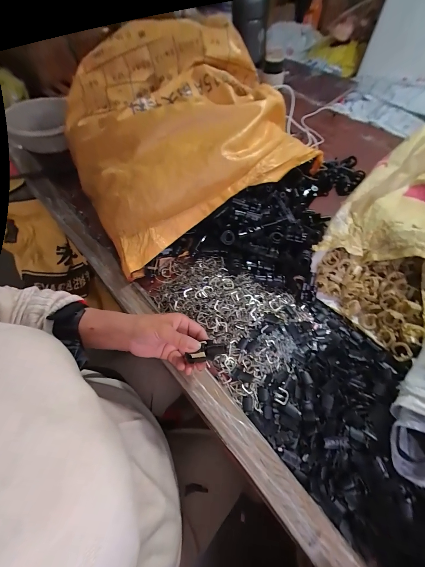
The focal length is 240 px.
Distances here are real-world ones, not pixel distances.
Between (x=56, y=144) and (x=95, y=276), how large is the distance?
0.476m

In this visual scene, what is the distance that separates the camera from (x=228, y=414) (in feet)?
1.059

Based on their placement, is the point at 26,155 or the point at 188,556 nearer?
the point at 188,556

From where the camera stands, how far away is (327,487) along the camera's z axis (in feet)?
0.932

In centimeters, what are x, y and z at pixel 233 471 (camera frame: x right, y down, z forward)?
(3.3, 29.9, 37.9)

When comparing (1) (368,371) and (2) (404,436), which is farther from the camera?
(1) (368,371)

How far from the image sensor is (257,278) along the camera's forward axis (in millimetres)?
424

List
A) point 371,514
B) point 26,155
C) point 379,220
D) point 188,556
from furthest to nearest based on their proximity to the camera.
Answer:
point 26,155, point 379,220, point 188,556, point 371,514

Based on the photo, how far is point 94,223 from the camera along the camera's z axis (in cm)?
56.4

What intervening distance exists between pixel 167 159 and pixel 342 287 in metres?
0.393

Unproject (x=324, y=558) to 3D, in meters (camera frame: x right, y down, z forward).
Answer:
(0.117, 0.287, 0.249)

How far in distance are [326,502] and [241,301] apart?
26.8 cm

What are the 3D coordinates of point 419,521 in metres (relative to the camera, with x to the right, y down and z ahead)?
(0.226, 0.260, 0.260)

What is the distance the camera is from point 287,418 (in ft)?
1.060

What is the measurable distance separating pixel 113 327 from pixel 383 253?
442 millimetres

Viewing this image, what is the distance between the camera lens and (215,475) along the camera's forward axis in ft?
1.223

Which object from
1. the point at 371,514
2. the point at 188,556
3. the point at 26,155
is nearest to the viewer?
the point at 371,514

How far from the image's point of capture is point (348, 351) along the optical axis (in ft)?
1.200

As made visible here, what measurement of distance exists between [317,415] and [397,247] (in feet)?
0.957

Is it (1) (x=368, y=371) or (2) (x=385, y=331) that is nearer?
(1) (x=368, y=371)

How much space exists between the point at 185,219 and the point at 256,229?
0.136 meters

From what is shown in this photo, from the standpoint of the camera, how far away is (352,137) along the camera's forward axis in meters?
0.715

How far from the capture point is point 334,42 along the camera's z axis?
3.221 ft
